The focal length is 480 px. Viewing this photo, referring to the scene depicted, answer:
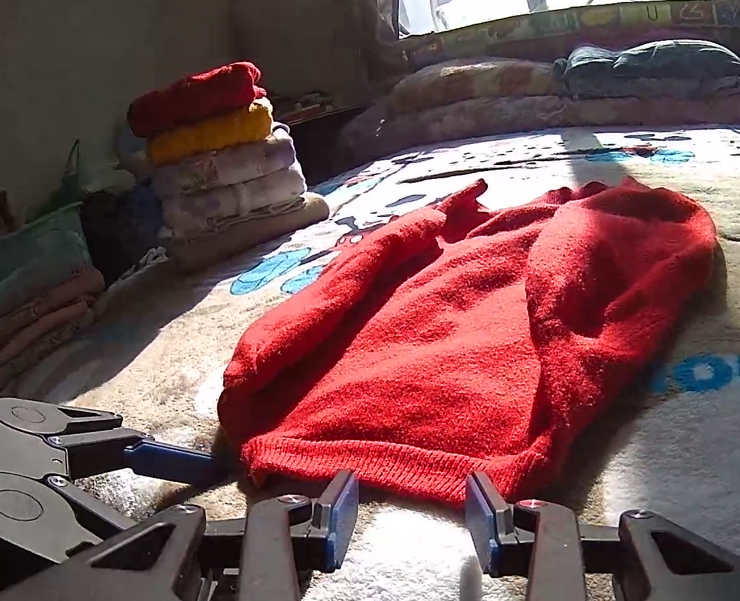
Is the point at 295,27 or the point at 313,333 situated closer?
the point at 313,333

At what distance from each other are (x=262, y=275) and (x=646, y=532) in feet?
1.581

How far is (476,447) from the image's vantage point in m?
0.192

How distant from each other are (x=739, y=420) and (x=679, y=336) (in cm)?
7.0

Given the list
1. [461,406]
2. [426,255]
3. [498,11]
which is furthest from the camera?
[498,11]

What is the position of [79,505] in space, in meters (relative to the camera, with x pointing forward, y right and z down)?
(0.136, -0.102, 0.066)

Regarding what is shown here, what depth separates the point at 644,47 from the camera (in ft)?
3.682

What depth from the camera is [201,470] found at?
8.74 inches

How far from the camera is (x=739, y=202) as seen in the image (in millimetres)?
385

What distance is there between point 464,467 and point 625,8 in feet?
5.942

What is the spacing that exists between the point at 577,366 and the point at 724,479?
74 millimetres

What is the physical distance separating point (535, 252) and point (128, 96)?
2.102 m

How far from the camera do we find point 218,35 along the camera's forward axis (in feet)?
7.045

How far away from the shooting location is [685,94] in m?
1.038

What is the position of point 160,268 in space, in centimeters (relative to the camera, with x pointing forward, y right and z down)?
(78.0, -35.3, -6.1)

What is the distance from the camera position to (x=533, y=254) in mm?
243

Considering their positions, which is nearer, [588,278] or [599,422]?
[599,422]

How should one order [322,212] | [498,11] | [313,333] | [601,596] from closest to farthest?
[601,596], [313,333], [322,212], [498,11]

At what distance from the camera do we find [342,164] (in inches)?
66.27

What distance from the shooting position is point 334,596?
0.148 meters

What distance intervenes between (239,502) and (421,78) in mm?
1624

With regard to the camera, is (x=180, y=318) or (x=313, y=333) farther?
(x=180, y=318)

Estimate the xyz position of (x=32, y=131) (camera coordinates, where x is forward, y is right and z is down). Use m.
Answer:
(1.491, -1.305, -0.695)
